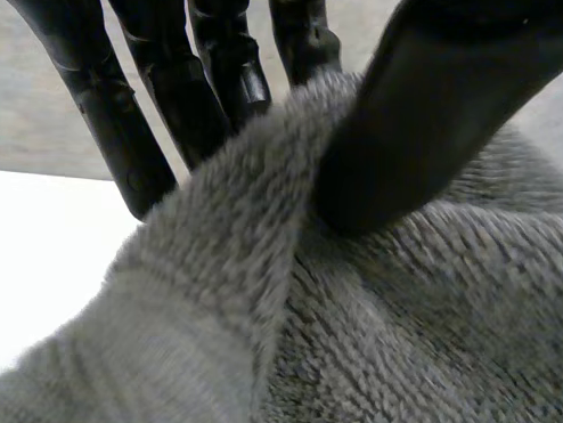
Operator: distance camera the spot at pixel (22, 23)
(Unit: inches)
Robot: 20.0 in.
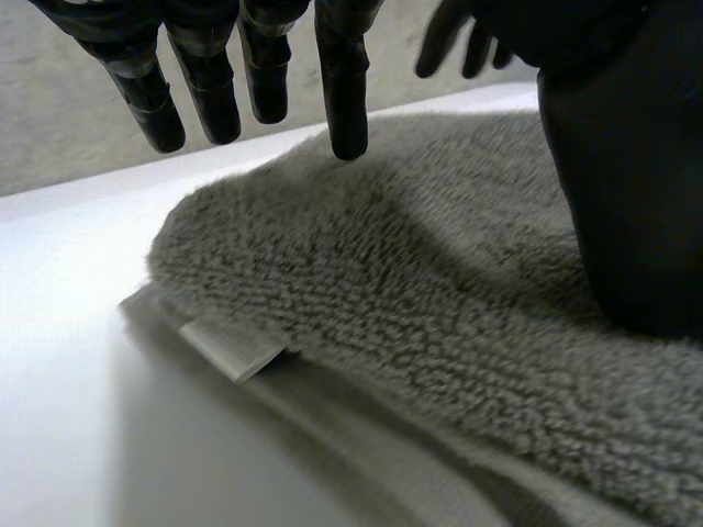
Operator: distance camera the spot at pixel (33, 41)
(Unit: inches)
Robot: 19.5 in.
